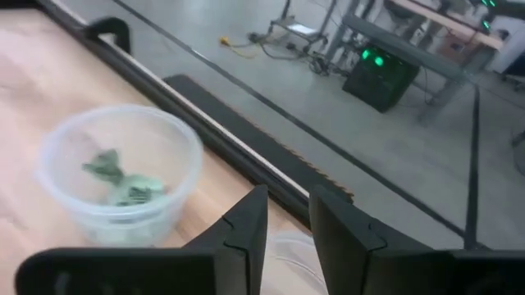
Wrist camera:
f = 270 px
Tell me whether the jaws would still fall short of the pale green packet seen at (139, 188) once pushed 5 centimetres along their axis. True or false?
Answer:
True
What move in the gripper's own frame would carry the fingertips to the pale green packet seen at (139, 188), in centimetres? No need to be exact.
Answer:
left 12, down 6 and forward 11
